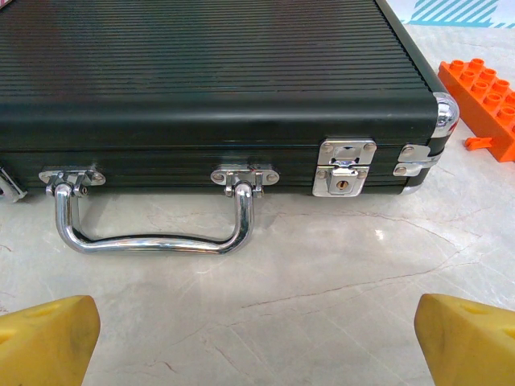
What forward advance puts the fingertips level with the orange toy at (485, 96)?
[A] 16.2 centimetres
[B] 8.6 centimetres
[A] 16.2 centimetres
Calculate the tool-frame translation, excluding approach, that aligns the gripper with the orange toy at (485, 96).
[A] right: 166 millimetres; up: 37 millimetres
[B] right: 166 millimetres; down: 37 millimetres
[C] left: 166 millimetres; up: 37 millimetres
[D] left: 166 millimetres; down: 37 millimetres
[A] right: 166 millimetres; up: 37 millimetres
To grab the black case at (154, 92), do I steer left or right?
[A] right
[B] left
[B] left
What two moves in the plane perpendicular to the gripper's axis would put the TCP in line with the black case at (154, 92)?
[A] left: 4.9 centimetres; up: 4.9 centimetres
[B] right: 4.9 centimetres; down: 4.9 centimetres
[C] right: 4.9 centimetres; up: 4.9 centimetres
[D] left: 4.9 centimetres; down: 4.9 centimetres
[A] left: 4.9 centimetres; up: 4.9 centimetres
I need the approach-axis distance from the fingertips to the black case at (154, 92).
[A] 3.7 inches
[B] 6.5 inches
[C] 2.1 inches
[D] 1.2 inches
[A] 3.7 inches
